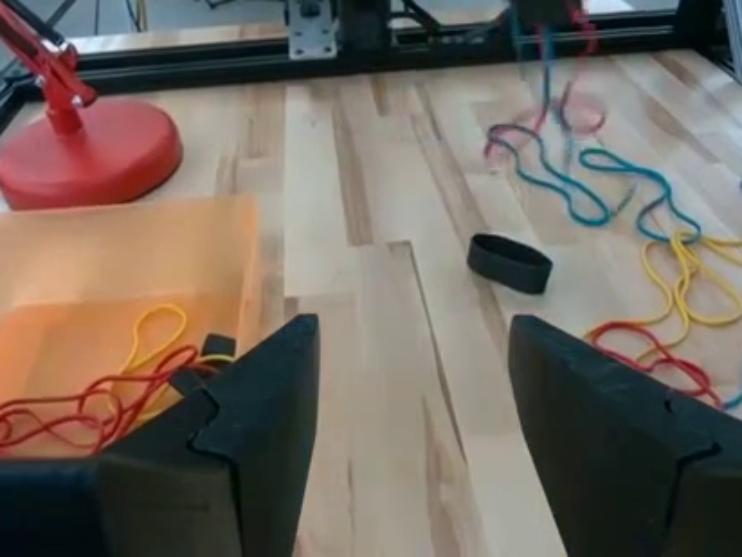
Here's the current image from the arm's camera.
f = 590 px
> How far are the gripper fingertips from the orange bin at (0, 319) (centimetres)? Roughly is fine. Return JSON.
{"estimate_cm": 34}
